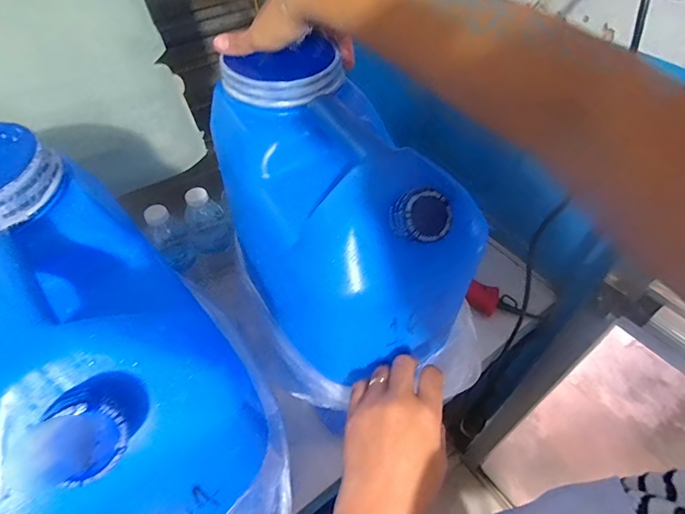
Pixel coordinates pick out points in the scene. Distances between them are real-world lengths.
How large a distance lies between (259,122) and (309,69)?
0.073 meters

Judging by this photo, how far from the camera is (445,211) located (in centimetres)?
27.6

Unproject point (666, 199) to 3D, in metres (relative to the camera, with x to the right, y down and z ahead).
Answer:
(0.175, -0.031, 0.220)

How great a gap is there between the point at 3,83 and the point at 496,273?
2.543 feet

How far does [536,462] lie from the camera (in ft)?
4.362

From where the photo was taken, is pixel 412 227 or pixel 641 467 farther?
pixel 641 467

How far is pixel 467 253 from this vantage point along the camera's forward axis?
1.114 feet

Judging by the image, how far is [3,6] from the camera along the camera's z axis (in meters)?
0.391

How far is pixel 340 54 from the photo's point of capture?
40.1 centimetres

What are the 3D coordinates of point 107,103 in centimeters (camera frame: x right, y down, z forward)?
(-28.5, -18.7, 49.5)

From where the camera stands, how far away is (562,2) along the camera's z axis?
51.1cm

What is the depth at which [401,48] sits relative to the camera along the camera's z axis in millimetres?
291

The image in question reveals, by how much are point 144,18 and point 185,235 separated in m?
0.284

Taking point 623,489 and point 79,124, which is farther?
point 79,124

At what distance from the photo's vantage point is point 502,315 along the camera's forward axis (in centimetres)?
67.8

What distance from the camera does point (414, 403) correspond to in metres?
0.309

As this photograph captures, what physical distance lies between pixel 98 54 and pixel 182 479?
45.2 cm

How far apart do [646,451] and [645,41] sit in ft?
4.827

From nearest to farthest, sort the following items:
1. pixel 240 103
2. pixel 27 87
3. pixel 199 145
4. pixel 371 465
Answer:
pixel 371 465 → pixel 240 103 → pixel 27 87 → pixel 199 145

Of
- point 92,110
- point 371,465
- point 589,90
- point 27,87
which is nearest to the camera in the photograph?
point 589,90

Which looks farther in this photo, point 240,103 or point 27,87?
point 27,87

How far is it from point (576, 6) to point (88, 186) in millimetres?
586

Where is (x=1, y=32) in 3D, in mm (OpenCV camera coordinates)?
(-336, -221, 401)
